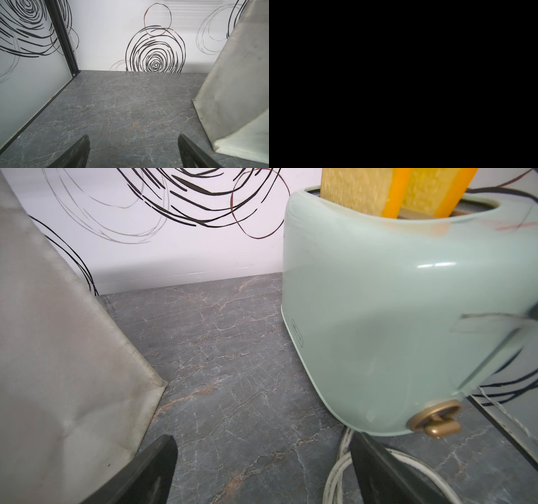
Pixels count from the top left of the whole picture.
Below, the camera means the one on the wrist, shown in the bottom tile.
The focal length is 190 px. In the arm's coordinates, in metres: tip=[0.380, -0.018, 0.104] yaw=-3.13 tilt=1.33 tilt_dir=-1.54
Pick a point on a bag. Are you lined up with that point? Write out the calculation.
Bag: pixel (58, 342)
Where the gripper would land, going straight down: (271, 494)
Gap right in the image ~ -0.140 m
Gap up in the image ~ 0.054 m
Image right, in the arm's axes = (cos(yaw), sin(yaw)) = (cos(-3.13), sin(-3.13)) = (-1.000, -0.012)
Image up, in the arm's axes = (-sin(yaw), cos(yaw)) = (0.012, -1.000)
Move = gap right * image right + gap up * image up = -0.140 * (-1.000, -0.012) + 0.054 * (0.012, -1.000) = (0.141, -0.052) m
Goal = tip + move = (0.380, -0.018) + (0.141, -0.052) = (0.521, -0.070) m
Length of the move = sqrt(0.141**2 + (-0.052)**2) = 0.150 m
Lined up (within 0.02 m)? 0.150 >= 0.02, so no
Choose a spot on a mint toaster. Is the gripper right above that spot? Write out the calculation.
Mint toaster: pixel (393, 313)
Where the gripper would land, going straight down: (271, 494)
Gap right in the image ~ 0.073 m
Gap up in the image ~ 0.047 m
Image right, in the arm's axes = (cos(yaw), sin(yaw)) = (cos(-3.13), sin(-3.13)) = (-1.000, -0.012)
Image up, in the arm's axes = (-sin(yaw), cos(yaw)) = (0.012, -1.000)
Move = gap right * image right + gap up * image up = 0.073 * (-1.000, -0.012) + 0.047 * (0.012, -1.000) = (-0.072, -0.048) m
Goal = tip + move = (0.380, -0.018) + (-0.072, -0.048) = (0.308, -0.066) m
Length of the move = sqrt((-0.072)**2 + (-0.048)**2) = 0.087 m
Lined up (within 0.02 m)? 0.087 >= 0.02, so no
